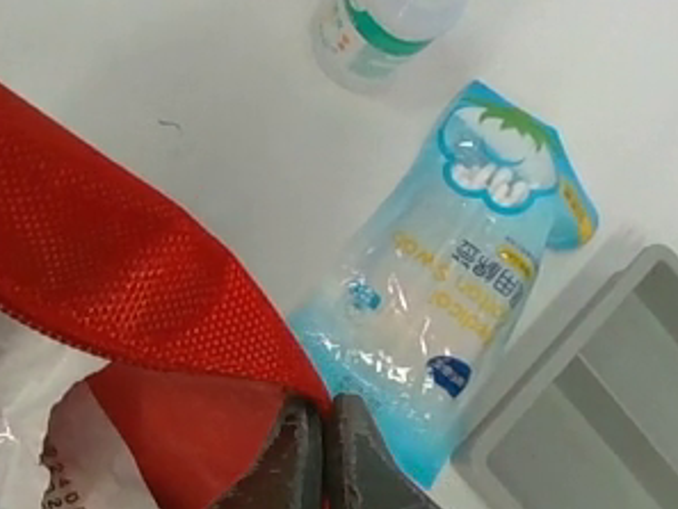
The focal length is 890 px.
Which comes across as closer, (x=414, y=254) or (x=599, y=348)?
(x=414, y=254)

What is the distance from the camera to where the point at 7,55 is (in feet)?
1.18

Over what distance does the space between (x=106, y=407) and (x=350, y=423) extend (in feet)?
0.23

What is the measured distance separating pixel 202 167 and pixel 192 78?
0.04 m

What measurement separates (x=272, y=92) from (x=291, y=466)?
30.6cm

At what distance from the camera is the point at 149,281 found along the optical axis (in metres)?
0.13

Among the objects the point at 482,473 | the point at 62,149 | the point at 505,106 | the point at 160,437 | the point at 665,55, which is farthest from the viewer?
the point at 665,55

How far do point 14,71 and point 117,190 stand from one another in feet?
0.86

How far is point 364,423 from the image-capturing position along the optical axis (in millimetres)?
125

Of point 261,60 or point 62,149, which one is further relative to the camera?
point 261,60

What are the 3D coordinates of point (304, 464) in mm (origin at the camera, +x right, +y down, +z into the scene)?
(-4, 25, 106)

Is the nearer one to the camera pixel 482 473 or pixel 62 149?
pixel 62 149

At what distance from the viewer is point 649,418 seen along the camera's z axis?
425mm

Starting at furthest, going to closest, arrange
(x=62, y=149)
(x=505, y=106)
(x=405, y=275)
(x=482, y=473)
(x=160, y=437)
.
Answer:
1. (x=505, y=106)
2. (x=405, y=275)
3. (x=482, y=473)
4. (x=160, y=437)
5. (x=62, y=149)

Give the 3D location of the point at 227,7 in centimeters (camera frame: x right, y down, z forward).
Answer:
(-4.9, -10.7, 39.6)

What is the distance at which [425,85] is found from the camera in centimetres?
42.1

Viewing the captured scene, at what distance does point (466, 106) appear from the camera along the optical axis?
16.37 inches

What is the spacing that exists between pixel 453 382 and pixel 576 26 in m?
0.20

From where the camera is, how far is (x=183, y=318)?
0.429ft

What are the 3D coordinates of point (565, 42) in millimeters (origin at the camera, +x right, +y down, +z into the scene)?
(113, -106, 453)

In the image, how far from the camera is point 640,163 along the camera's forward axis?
0.45 metres

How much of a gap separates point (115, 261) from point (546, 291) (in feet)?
1.06

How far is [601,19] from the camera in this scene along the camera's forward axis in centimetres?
46.3
